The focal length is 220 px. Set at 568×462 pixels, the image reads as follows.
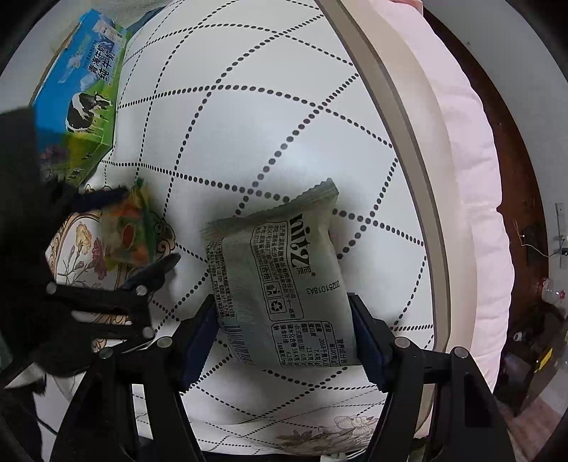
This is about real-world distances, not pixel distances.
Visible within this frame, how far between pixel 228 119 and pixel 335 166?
0.200ft

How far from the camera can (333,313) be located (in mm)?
86

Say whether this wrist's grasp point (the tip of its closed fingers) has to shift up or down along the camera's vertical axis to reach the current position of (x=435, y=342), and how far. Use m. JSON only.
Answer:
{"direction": "down", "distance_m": 0.044}

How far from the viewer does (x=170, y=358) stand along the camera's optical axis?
0.200 feet

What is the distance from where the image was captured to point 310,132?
0.338 feet

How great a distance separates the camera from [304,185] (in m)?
0.105

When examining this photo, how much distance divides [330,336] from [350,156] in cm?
8.9

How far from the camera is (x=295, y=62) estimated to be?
98 millimetres

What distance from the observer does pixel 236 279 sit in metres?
0.097

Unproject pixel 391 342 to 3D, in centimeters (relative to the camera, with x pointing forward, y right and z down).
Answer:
(6.9, 4.2, 3.9)

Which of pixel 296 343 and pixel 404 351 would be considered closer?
pixel 404 351

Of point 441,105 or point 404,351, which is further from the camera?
point 441,105

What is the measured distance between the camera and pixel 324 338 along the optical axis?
0.088 meters

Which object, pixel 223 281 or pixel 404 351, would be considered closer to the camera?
pixel 404 351

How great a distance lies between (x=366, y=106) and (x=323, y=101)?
2.6 cm

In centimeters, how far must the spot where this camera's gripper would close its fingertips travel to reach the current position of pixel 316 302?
4.6

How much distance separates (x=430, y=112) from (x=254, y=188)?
0.400 feet

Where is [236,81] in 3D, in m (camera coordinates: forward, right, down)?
(0.097, -0.025, -0.088)

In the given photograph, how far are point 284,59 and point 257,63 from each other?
0.016 m

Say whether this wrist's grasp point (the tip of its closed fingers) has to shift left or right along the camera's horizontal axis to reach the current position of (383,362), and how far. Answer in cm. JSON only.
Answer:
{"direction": "right", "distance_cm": 3.4}

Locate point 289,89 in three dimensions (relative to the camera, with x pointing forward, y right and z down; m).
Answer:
(0.099, 0.004, -0.083)

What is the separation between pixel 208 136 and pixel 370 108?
3.68 inches

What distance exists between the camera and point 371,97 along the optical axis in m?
0.102

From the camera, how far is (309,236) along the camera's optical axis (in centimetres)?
8.7

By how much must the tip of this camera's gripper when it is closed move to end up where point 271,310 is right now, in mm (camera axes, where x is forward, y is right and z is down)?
(-37, -6, -6)
